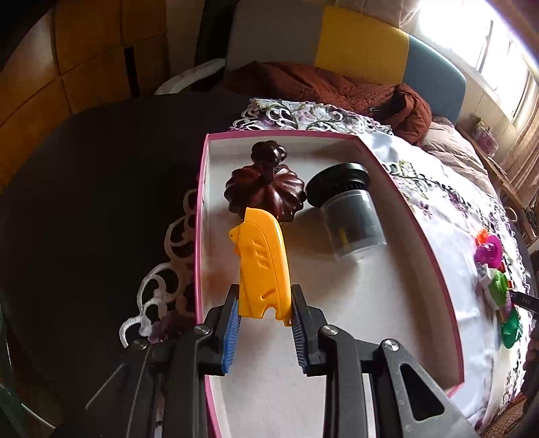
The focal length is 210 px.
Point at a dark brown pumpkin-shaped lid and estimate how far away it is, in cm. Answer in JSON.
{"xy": [266, 188], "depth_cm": 14.8}
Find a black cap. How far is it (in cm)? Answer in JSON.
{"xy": [332, 182], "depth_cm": 14.8}
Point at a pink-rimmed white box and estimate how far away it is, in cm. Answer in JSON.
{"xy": [437, 269], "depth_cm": 13.2}
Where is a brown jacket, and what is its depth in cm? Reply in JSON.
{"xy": [337, 91], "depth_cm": 51.4}
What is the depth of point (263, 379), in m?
0.112
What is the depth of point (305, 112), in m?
0.290
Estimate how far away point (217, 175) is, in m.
0.206
